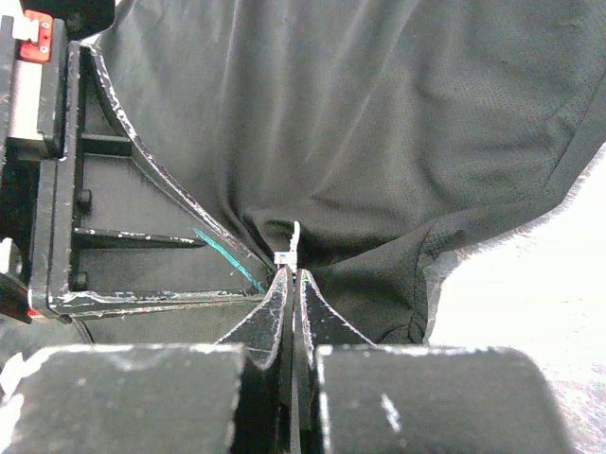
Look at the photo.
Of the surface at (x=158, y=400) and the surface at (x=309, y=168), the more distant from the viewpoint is the surface at (x=309, y=168).
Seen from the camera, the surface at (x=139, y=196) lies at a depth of 14.3 cm.
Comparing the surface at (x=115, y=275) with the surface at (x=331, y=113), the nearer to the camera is the surface at (x=115, y=275).
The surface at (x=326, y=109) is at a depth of 20.3 cm.
